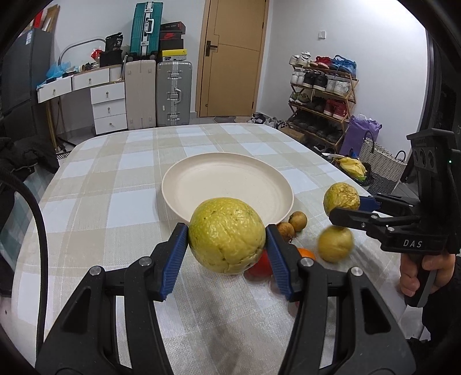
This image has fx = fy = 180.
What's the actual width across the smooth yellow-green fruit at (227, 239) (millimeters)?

49 mm

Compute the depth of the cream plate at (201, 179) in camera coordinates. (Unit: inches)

14 in

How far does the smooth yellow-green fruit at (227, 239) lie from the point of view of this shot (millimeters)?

97 mm

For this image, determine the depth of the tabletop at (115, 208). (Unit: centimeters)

26 cm

